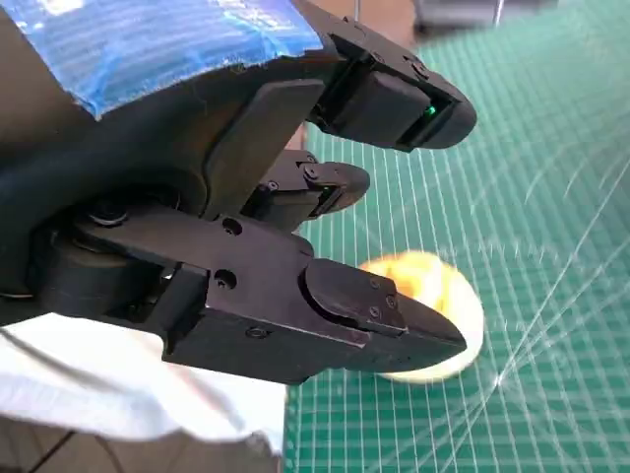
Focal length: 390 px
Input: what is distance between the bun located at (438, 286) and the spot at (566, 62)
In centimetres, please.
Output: 24.6 centimetres
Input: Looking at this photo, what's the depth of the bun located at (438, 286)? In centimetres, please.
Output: 20.6 centimetres
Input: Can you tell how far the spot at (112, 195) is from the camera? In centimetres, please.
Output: 6.1 centimetres
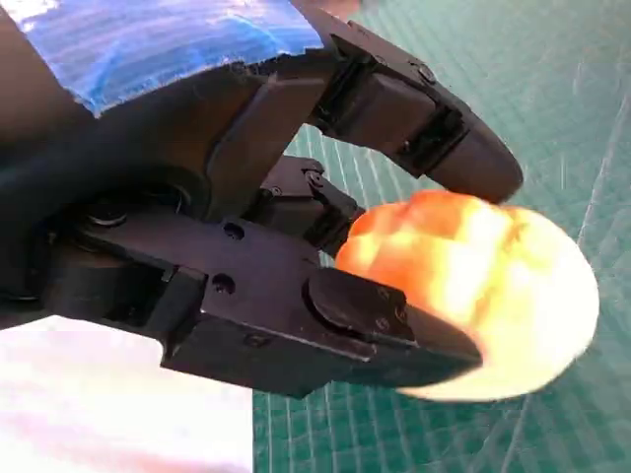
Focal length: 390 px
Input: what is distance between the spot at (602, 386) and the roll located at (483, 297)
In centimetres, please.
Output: 7.3 centimetres
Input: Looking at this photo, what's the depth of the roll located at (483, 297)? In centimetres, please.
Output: 8.9 centimetres
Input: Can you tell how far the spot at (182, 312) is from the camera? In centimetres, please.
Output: 6.7 centimetres
